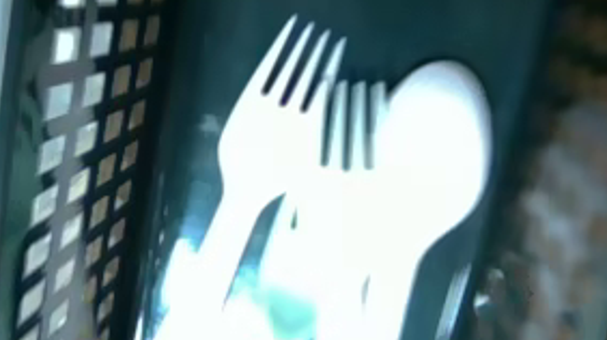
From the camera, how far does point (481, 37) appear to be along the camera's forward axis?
0.647 feet

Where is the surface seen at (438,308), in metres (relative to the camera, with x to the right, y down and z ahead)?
(0.041, 0.042, 0.221)

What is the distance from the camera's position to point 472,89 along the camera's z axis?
7.88 inches

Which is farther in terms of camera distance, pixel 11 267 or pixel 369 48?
pixel 369 48

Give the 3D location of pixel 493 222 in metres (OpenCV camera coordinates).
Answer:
(0.056, 0.015, 0.212)

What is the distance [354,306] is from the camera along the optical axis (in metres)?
0.218

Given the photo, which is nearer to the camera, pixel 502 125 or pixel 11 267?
pixel 11 267

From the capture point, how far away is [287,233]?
0.216 m

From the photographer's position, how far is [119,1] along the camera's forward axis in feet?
0.537

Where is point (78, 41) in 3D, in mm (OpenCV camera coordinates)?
(-49, -28, 149)

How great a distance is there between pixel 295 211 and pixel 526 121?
0.072 meters

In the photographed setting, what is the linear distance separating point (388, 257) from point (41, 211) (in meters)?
0.103

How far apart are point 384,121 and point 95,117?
83 millimetres

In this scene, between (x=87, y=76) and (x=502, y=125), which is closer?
(x=87, y=76)

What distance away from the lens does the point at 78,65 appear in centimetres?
15.2

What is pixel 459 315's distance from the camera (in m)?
0.221

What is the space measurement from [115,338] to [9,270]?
3.47 inches

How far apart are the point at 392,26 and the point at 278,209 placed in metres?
0.064

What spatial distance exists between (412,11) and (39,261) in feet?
0.391

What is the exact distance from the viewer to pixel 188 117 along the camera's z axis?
0.212 m

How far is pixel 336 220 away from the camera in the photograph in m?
0.213
